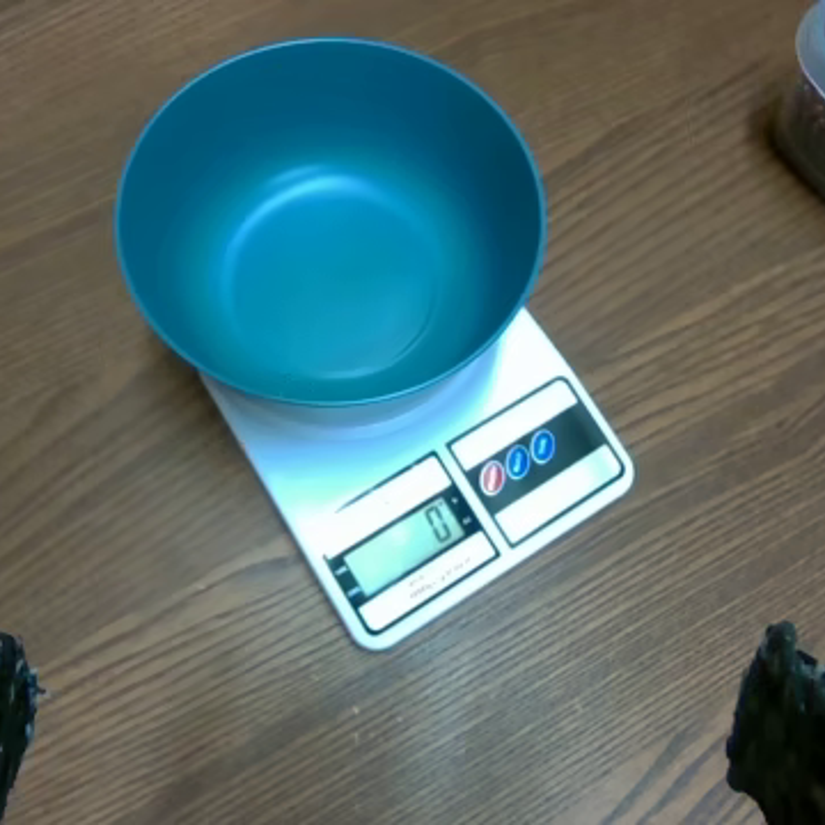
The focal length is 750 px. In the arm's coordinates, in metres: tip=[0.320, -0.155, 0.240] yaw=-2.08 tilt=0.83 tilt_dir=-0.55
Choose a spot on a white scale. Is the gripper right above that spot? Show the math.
White scale: pixel (429, 484)
Going straight down, the gripper lands at: (368, 698)
Gap right in the image ≈ 0.026 m
Gap up in the image ≈ 0.090 m
Image right, in the arm's axes = (cos(yaw), sin(yaw)) = (cos(-2.08), sin(-2.08)) = (-0.487, -0.873)
Image up, in the arm's axes = (-sin(yaw), cos(yaw)) = (0.873, -0.487)
Move = gap right × image right + gap up × image up = 0.026 × (-0.487, -0.873) + 0.090 × (0.873, -0.487) = (0.066, -0.067) m
Goal = tip + move = (0.320, -0.155) + (0.066, -0.067) = (0.386, -0.222) m
Distance to move = √(0.066² + (-0.067)²) = 0.094 m
Lined up (within 0.02 m)? 0.094 ≥ 0.02, so no
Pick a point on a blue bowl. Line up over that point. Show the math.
Blue bowl: pixel (333, 195)
Going straight down, the gripper lands at: (368, 698)
Gap right in the image ≈ -0.020 m
Gap up in the image ≈ 0.227 m
Image right, in the arm's axes = (cos(yaw), sin(yaw)) = (cos(-2.08), sin(-2.08)) = (-0.487, -0.873)
Image up, in the arm's axes = (-sin(yaw), cos(yaw)) = (0.873, -0.487)
Move = gap right × image right + gap up × image up = -0.020 × (-0.487, -0.873) + 0.227 × (0.873, -0.487) = (0.208, -0.093) m
Goal = tip + move = (0.320, -0.155) + (0.208, -0.093) = (0.528, -0.248) m
Distance to move = √(0.208² + (-0.093)²) = 0.228 m
Lined up before the move (within 0.02 m)? 0.228 ≥ 0.02, so no
